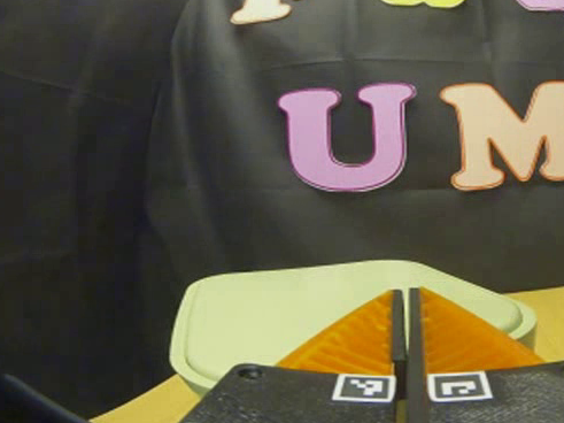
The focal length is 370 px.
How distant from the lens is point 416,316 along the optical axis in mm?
116

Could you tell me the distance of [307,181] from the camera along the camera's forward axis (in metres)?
0.795

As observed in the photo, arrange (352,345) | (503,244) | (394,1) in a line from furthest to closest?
1. (394,1)
2. (503,244)
3. (352,345)

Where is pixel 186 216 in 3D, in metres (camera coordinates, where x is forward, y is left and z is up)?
(0.898, 0.242, -0.022)

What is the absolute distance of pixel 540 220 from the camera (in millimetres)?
631

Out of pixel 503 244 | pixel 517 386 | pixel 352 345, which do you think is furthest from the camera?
pixel 503 244

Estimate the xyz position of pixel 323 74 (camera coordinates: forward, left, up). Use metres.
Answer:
(0.798, -0.085, 0.365)

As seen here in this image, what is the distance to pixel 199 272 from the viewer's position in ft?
2.937

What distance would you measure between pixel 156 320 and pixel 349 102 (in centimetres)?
80.6

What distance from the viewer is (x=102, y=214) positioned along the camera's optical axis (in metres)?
0.794

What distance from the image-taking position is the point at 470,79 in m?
0.672

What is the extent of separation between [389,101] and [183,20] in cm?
71.6

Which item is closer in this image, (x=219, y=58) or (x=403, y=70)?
(x=403, y=70)

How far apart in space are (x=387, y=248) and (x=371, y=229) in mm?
61

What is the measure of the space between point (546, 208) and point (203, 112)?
861 mm

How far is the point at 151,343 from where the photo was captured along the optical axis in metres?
0.893

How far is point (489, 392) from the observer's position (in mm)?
65

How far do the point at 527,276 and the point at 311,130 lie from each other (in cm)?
62.7

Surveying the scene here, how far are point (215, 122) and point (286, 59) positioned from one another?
0.832 feet

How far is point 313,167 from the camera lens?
0.791 meters

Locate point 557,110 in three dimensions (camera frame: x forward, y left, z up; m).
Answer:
(0.592, -0.593, 0.238)

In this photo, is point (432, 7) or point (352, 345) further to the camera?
point (432, 7)
